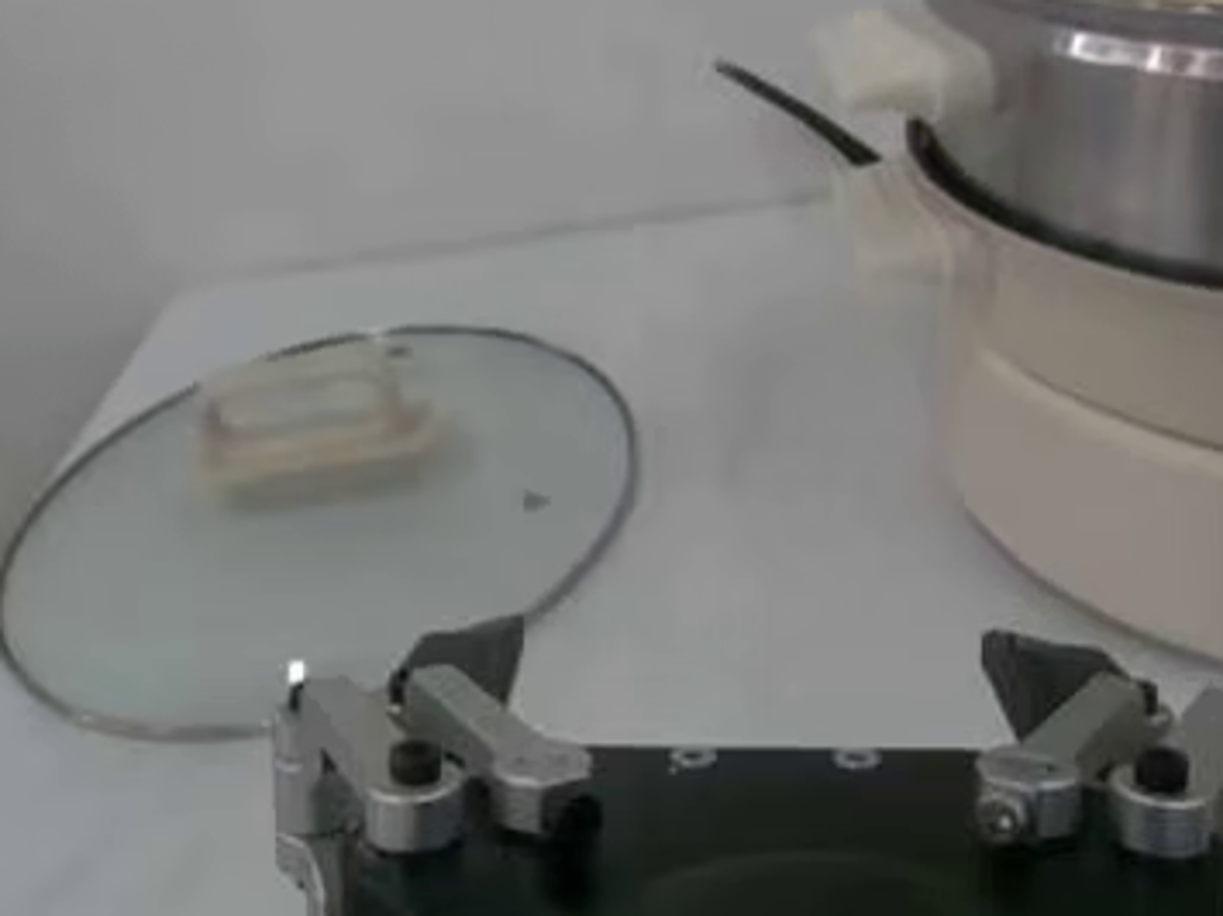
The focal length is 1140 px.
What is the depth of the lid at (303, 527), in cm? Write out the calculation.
Real size ≈ 27.4 cm
Endpoints: (2, 648), (622, 400)
Size in the image = √((622 - 2)² + (648 - 400)²) = 668 px
Distance from the camera = focal length · real size / size in the image = 1140 · 27.4 / 668 = 46.8 cm
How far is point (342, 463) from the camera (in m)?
0.49
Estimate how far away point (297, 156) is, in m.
0.68
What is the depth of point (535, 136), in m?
0.69
